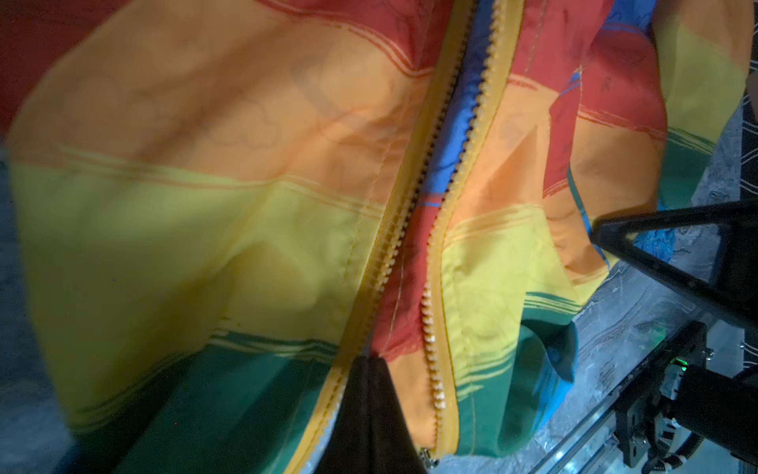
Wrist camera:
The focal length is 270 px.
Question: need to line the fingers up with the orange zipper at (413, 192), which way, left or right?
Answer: Right

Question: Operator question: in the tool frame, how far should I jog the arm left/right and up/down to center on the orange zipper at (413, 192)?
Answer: 16 mm to the right, then 53 mm up

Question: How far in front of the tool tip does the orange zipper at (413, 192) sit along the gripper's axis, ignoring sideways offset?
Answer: 31 mm

